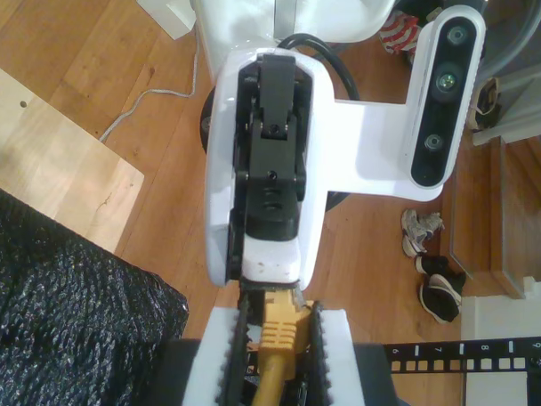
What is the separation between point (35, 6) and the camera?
5.308ft

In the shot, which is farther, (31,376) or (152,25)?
(152,25)

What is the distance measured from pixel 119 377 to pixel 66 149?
299mm

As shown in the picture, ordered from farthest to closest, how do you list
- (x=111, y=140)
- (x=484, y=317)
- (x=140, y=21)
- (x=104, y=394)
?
(x=484, y=317)
(x=140, y=21)
(x=111, y=140)
(x=104, y=394)

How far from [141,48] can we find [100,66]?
207 mm

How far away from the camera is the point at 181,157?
1.965 metres

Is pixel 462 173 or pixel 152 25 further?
pixel 462 173

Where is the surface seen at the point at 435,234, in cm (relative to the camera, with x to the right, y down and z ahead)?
(99.7, 19.1, 326.6)

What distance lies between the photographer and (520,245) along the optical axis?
3.423m

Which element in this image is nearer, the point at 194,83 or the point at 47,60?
the point at 47,60

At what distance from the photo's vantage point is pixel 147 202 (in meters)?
1.812

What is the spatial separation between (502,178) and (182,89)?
2.328 meters

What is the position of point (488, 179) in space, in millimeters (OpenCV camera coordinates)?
(1469, -159, 3655)

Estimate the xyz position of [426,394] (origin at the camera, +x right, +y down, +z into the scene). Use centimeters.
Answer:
(85.1, 104.5, 295.5)

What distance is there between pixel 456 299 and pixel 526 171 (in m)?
1.293

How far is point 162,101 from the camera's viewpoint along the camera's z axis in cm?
194.1

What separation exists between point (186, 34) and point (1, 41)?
735 mm

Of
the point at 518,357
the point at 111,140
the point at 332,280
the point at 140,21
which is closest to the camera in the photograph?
the point at 518,357

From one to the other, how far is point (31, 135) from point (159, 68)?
1.355 meters

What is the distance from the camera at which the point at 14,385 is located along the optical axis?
497 millimetres

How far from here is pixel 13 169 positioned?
25.33 inches

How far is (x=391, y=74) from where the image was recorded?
11.111 ft

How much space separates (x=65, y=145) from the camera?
27.70 inches
